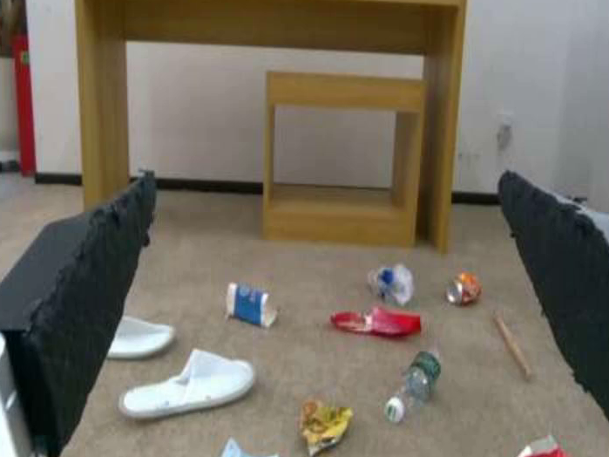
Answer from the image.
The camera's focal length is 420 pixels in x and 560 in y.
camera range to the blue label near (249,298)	108.5 centimetres
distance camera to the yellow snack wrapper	76.4 centimetres
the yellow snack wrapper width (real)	7.7 centimetres
